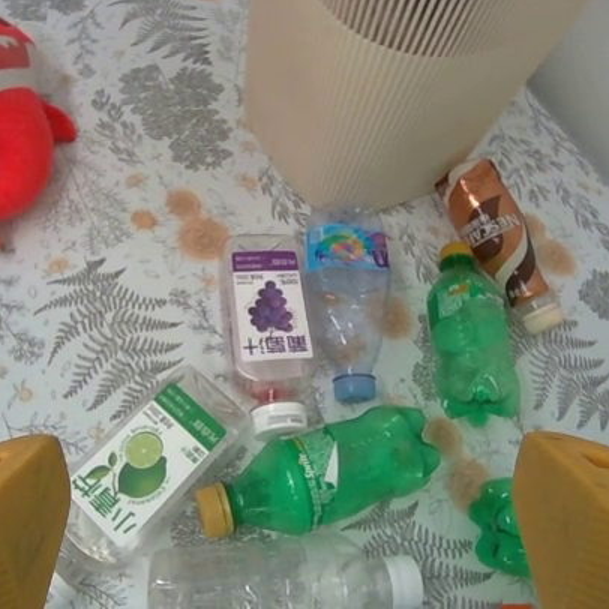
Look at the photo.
Seen from in front of a backlit sign showing this photo, does the grape-label bottle at column 270, row 324 appear to the left or right of the lime-label bottle at column 143, row 458?
Answer:
right
Which side of the lime-label bottle at column 143, row 458, left or right as the camera sees it, would you poke so that it slides farther from the blue-cap bottle at column 347, row 309?
Answer:
right
